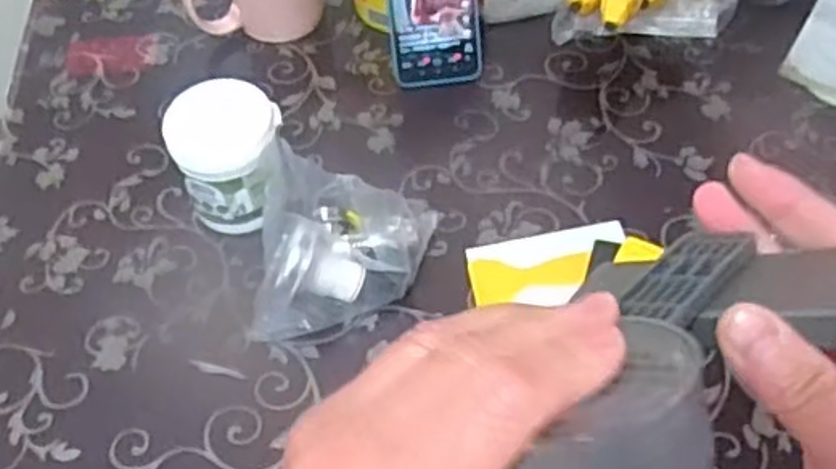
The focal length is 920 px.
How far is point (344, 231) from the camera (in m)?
0.664
